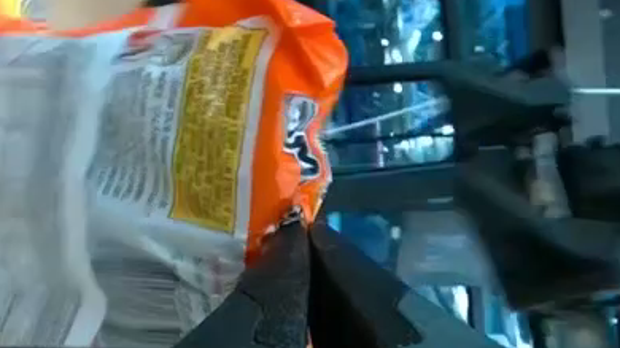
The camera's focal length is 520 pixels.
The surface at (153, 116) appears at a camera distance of 122 mm.
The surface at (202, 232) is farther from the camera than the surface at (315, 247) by 22 mm.
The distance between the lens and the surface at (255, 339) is 61 mm.
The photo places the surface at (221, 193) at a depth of 114 mm.
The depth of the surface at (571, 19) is 3153 mm.
